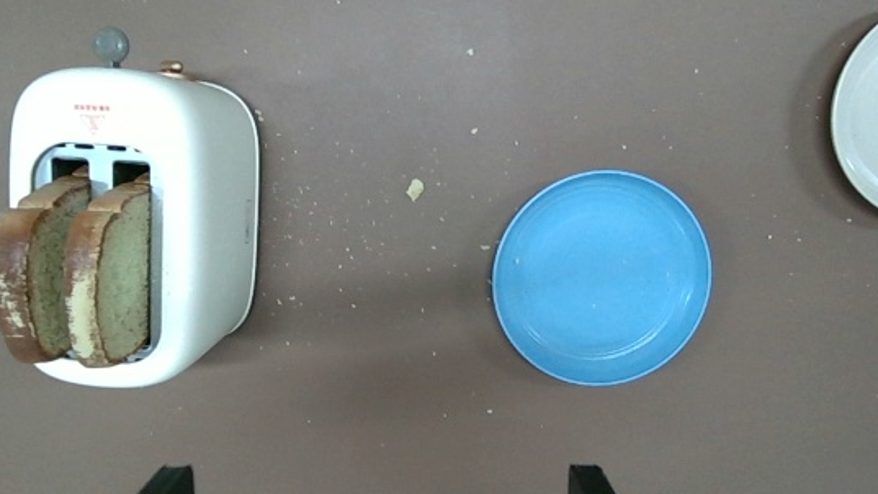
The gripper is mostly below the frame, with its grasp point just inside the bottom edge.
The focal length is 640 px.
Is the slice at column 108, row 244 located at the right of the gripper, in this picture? no
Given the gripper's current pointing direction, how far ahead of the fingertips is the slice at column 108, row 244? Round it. Estimated 21 cm.
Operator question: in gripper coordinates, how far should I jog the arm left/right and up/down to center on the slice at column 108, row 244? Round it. It's 17 cm to the left and 4 cm up.
